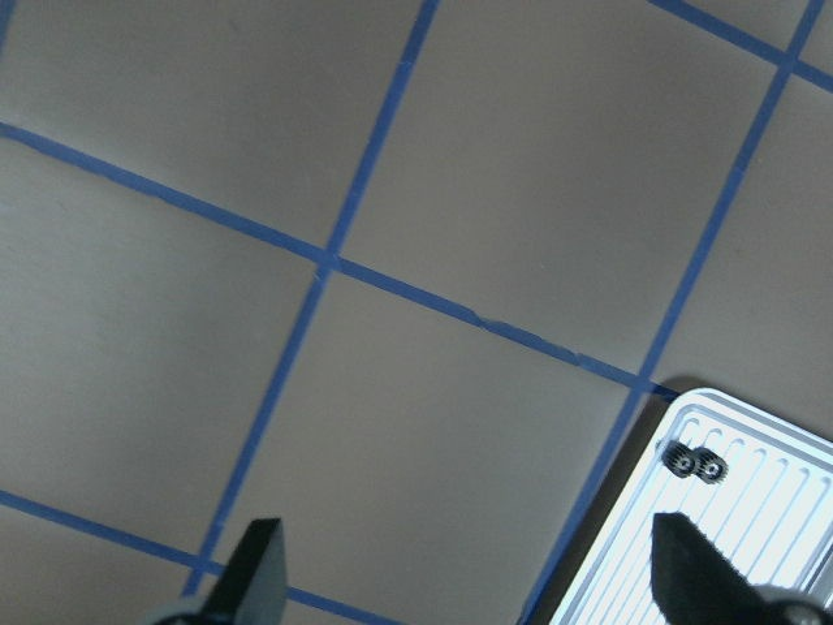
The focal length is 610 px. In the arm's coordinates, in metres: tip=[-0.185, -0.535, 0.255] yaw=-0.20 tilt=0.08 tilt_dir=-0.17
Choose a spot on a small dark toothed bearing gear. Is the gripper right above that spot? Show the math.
Small dark toothed bearing gear: pixel (712, 469)
Where the gripper would land: (408, 355)
Error right in the image ≈ 0.219 m
Error up in the image ≈ -0.091 m
Image right, in the arm's axes = (cos(yaw), sin(yaw)) = (cos(-0.20), sin(-0.20)) = (0.980, -0.199)
Image up, in the arm's axes = (-sin(yaw), cos(yaw)) = (0.199, 0.980)
Move = error right * image right + error up * image up = 0.219 * (0.980, -0.199) + (-0.091) * (0.199, 0.980) = (0.197, -0.133) m
Goal = tip + move = (-0.185, -0.535) + (0.197, -0.133) = (0.012, -0.668) m
Distance to move = sqrt(0.197^2 + (-0.133)^2) = 0.238 m
Lined up (within 0.02 m)? 0.238 >= 0.02, so no
